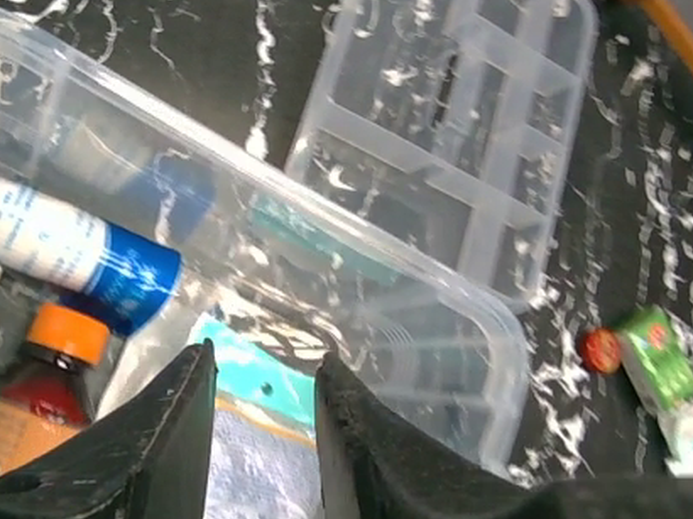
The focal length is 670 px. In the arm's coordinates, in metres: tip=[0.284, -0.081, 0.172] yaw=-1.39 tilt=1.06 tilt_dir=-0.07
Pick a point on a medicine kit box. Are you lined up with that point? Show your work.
Medicine kit box: at (251, 193)
Where the gripper would land if it went straight down: (124, 367)
Gap right in the picture ≈ 0.016 m
Gap up in the picture ≈ 0.053 m
Picture right, in the arm's axes = (cos(yaw), sin(yaw)) = (cos(-1.39), sin(-1.39)) = (0.180, -0.984)
Picture up, in the arm's axes = (-sin(yaw), cos(yaw)) = (0.984, 0.180)
Move = gap right × picture right + gap up × picture up = 0.016 × (0.180, -0.984) + 0.053 × (0.984, 0.180) = (0.055, -0.006) m
Goal = tip + move = (0.284, -0.081) + (0.055, -0.006) = (0.339, -0.087) m
Length of the move = √(0.055² + (-0.006)²) = 0.055 m
Lined up (within 0.02 m)? 0.055 ≥ 0.02, so no
